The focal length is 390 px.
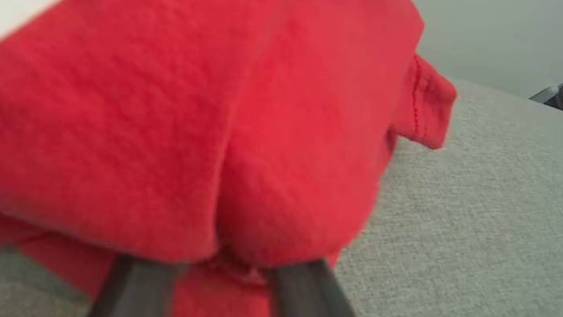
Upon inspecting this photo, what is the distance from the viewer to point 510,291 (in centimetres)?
19.3

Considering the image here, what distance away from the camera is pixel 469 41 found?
0.764m

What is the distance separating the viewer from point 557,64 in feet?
3.068

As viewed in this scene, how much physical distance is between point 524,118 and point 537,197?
0.113 m

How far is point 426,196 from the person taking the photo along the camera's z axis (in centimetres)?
20.1

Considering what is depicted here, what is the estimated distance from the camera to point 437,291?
168mm

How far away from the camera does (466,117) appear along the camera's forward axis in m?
0.287

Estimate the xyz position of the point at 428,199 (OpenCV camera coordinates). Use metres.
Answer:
(0.067, 0.019, 0.200)

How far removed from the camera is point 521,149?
0.991 ft

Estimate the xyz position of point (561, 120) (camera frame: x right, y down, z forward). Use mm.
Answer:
(252, -36, 400)

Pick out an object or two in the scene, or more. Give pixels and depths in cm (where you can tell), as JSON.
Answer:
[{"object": "striped garment", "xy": [174, 79]}, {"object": "seat", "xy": [494, 239], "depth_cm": 21.1}]

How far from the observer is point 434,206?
0.199 metres

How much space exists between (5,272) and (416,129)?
15.3cm

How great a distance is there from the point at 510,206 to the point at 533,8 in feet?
2.112

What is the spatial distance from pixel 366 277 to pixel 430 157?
9.7 centimetres
